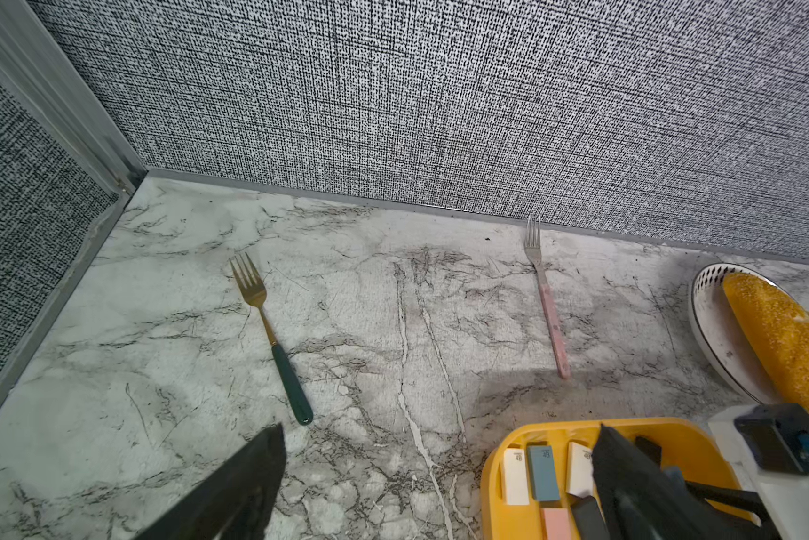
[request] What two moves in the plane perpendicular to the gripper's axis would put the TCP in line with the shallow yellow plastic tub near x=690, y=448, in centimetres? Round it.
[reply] 26 cm right; 21 cm down
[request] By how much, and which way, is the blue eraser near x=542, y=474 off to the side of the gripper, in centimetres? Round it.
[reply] 11 cm right
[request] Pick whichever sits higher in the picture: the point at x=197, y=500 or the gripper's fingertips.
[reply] the gripper's fingertips
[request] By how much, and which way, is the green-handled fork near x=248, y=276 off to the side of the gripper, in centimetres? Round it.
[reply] 21 cm left
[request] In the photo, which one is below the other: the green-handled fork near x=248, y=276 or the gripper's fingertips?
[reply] the gripper's fingertips
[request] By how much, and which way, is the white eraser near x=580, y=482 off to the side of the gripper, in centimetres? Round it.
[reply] 4 cm right
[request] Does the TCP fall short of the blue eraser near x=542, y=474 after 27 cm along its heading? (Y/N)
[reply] N
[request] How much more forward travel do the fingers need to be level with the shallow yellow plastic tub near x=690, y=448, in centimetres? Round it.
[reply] around 14 cm
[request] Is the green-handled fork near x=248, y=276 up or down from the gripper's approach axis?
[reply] down
